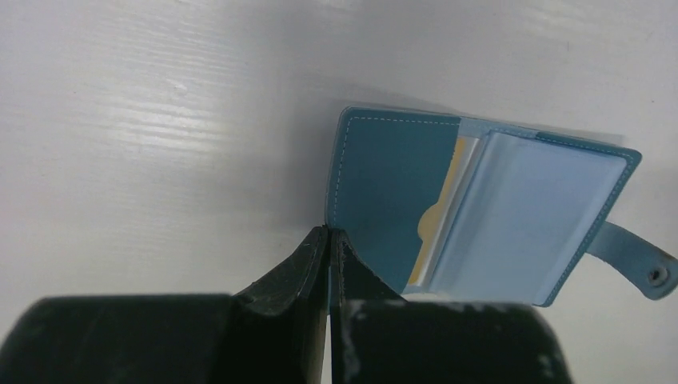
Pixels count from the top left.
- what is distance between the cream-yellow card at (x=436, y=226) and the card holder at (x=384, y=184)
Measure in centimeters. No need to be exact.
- 4 centimeters.
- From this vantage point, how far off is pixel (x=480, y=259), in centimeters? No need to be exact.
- 19 centimeters.
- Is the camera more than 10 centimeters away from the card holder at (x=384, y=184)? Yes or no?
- Yes.
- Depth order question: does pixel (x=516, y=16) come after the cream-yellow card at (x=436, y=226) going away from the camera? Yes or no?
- No.
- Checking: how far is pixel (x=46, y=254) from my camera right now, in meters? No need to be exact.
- 0.15 meters.
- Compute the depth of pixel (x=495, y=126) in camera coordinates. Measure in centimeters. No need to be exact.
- 16 centimeters.
